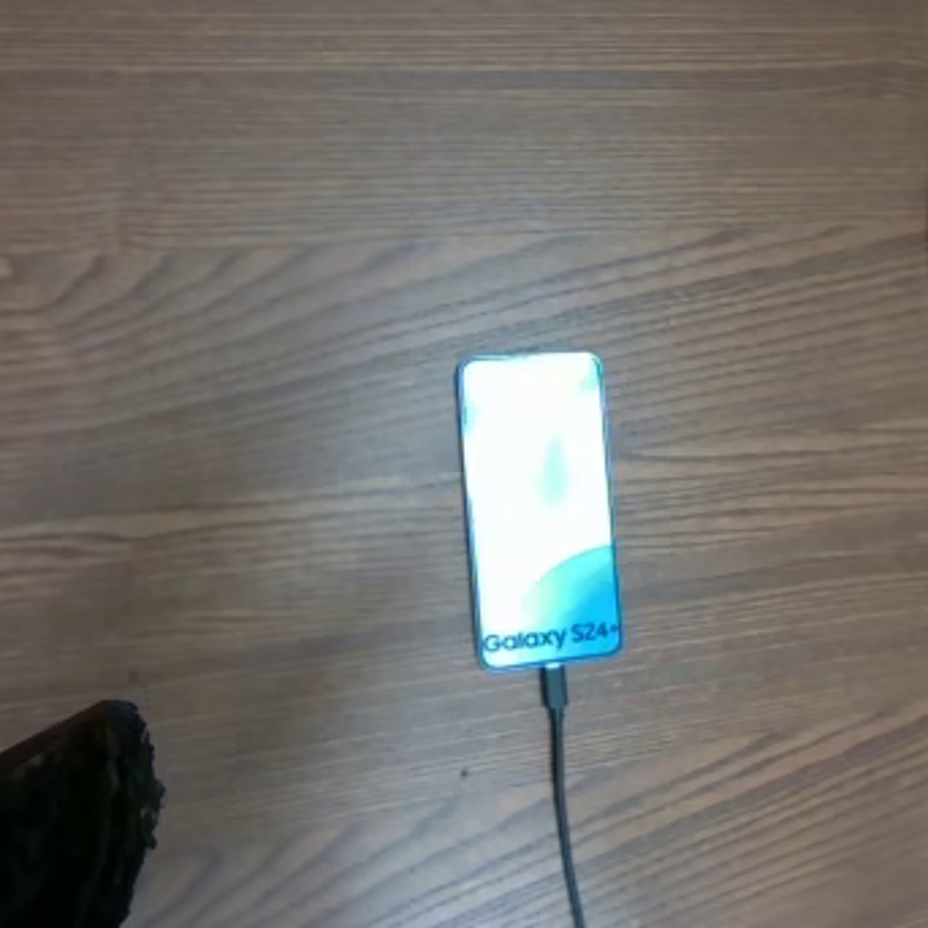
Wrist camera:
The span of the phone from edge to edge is 7.3 cm.
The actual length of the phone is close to 15.9 cm.
